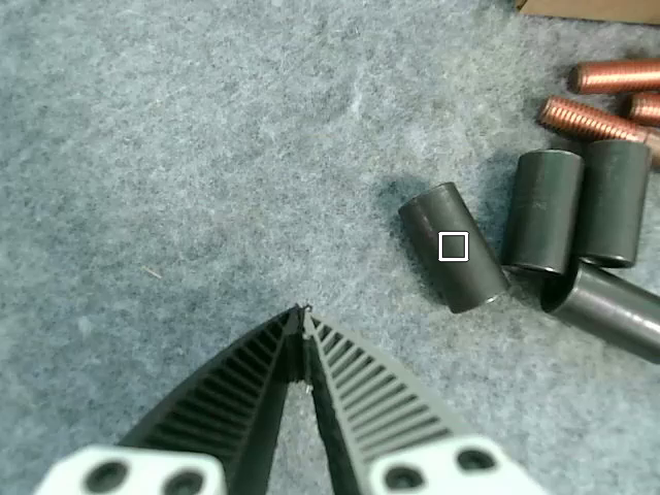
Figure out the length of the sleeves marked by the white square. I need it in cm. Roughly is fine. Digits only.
3
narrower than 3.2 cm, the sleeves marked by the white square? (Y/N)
Y
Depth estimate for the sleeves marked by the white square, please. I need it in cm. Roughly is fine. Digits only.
13
